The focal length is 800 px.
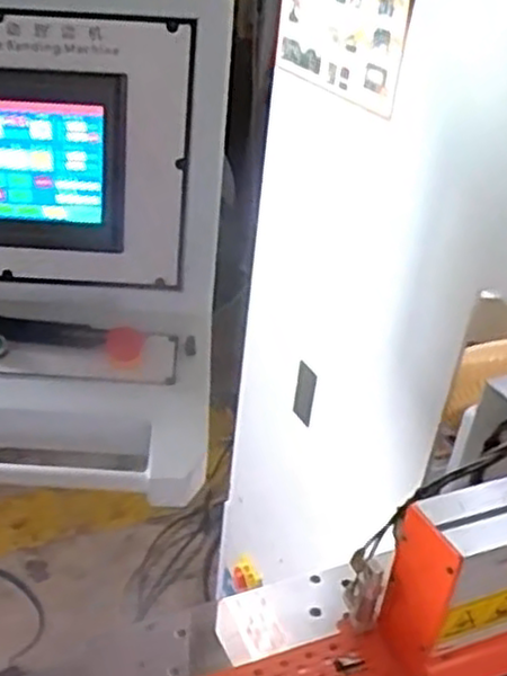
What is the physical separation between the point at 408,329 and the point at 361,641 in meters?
0.773

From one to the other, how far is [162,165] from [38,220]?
0.159m

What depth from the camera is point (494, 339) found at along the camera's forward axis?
58.33 inches

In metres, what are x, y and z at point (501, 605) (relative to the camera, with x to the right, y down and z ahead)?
(0.249, 0.270, 0.822)

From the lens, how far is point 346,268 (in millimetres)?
1486

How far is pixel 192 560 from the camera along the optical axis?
7.373 ft

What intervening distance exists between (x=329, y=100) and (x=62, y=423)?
0.656 metres

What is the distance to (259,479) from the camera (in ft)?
5.546

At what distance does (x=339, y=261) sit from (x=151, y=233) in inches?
24.66

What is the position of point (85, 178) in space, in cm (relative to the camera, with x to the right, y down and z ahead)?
(-19.1, -18.0, 91.1)

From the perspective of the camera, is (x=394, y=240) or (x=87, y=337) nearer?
(x=87, y=337)

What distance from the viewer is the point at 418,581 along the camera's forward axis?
804 mm

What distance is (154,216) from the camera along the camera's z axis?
90.9 centimetres

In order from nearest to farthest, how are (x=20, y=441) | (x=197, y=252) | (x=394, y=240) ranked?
(x=20, y=441) < (x=197, y=252) < (x=394, y=240)

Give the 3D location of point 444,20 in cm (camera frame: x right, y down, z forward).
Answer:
(22.0, -36.9, 101.1)

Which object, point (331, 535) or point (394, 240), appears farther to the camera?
point (331, 535)

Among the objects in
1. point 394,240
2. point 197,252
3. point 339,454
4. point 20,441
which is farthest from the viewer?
point 339,454

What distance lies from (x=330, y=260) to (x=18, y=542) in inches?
54.49

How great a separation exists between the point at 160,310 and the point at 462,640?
496 millimetres

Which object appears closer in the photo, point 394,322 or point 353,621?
point 353,621

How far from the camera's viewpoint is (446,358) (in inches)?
60.76

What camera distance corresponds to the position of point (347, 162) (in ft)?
4.290

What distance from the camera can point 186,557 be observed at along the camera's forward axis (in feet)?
7.421
